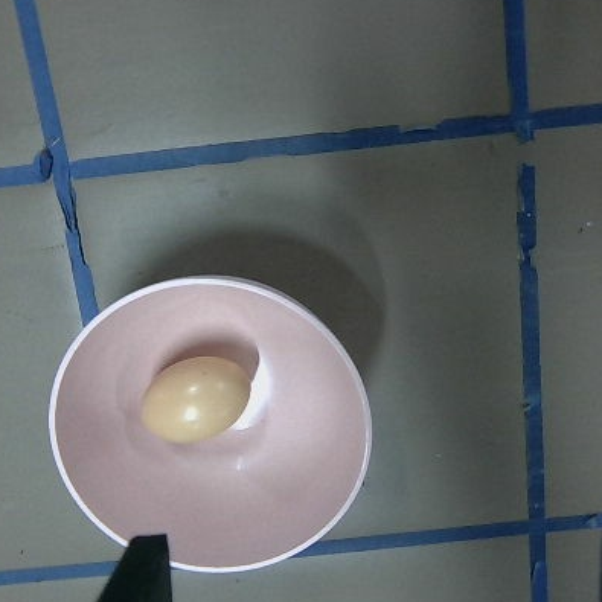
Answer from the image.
Operator: Please say distance from gripper finger tip until the egg. In centimetres, please.
Robot: 21.1 centimetres
